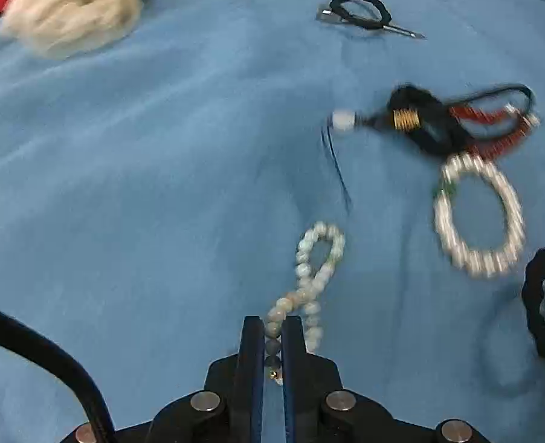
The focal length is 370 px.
measured depth of the blue cloth @ (94, 188): 16.1 cm
camera distance point (402, 14) minus point (328, 142): 7.7 cm
distance point (328, 142) to the blue cloth @ (94, 188): 11.8 cm
direct distance point (290, 423)–point (78, 298): 10.7 cm
viewer distance to point (78, 298): 13.8 cm
Euclidean distance point (402, 14) to point (151, 424): 32.2 cm
camera-to-point (290, 423) distance: 7.4 cm
distance from camera to point (9, 135): 17.2 cm
